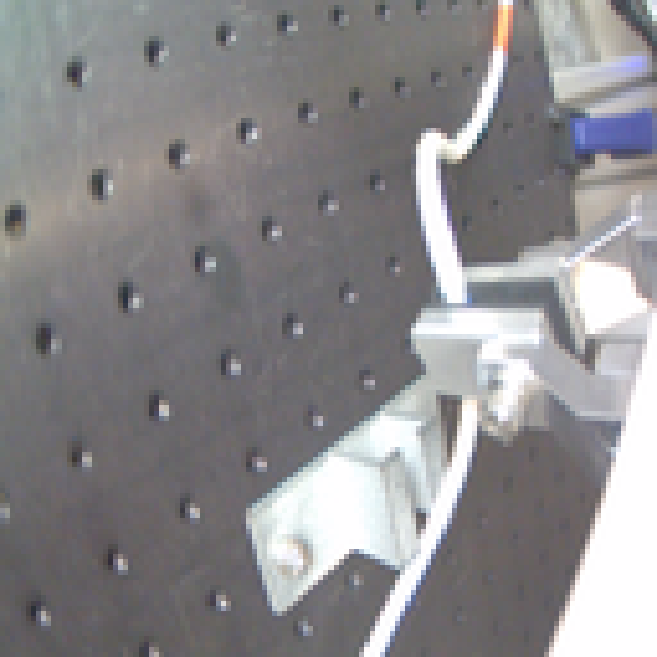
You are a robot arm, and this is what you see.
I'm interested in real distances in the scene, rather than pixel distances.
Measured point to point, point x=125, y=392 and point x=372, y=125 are 11.1 cm apart.
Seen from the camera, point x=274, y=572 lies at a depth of 16.3 cm.
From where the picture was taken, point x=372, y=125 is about 19.1 cm away.
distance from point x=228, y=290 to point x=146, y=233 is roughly 2.7 cm
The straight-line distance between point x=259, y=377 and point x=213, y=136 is 5.5 cm.
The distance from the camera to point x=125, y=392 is 13.8 cm.
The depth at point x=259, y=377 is 16.2 cm.
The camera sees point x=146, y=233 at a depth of 14.1 cm.
